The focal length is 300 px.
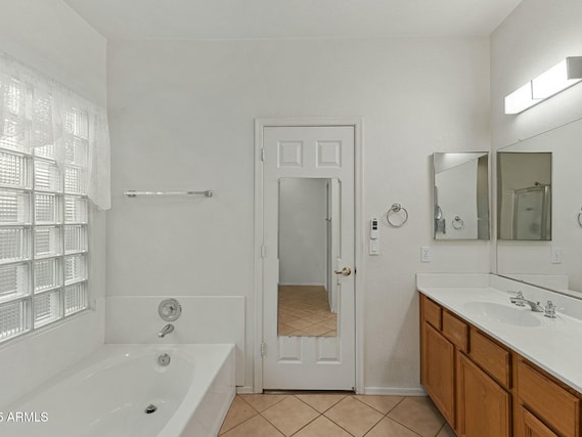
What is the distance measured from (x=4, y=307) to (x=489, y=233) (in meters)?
3.00

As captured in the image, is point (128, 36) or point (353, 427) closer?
point (353, 427)

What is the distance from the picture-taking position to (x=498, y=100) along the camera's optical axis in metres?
2.06

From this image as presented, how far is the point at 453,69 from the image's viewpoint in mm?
2162

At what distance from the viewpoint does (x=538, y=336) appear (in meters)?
1.23

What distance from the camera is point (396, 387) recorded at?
218 centimetres

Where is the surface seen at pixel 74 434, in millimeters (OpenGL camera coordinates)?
(-1203, -1201, -1694)

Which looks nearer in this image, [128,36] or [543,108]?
[543,108]

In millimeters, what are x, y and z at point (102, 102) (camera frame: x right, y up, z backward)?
(-1391, 857, -2248)

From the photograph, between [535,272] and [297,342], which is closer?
[535,272]

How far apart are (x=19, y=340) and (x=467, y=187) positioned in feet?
9.55

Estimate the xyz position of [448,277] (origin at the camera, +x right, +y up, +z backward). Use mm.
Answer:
(1169, -439, -2147)

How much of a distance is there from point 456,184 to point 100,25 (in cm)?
280

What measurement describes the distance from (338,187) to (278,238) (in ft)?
1.94

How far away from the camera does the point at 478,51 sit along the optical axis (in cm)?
215

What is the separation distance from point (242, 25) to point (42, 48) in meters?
1.20

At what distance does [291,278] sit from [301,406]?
0.87 meters

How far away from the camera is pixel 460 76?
216cm

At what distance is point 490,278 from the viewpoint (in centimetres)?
212

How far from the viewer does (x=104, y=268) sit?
2.28m

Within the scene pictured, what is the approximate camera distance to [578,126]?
144 centimetres
